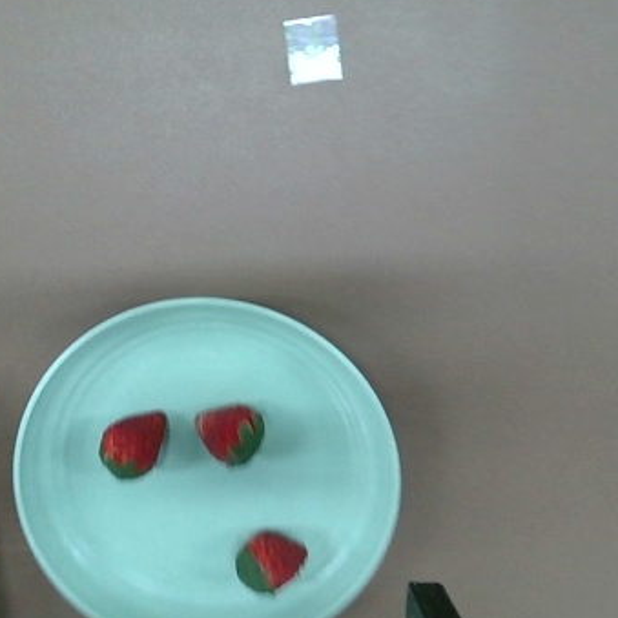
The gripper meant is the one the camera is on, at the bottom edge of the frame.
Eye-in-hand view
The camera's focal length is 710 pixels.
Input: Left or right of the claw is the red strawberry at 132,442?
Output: left
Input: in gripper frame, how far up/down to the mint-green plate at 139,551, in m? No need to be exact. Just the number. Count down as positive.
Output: 0.08
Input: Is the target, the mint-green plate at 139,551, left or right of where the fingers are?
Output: left
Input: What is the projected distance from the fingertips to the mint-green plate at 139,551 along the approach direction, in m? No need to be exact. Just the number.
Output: 0.22
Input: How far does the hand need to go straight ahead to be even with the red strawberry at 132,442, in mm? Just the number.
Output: 187
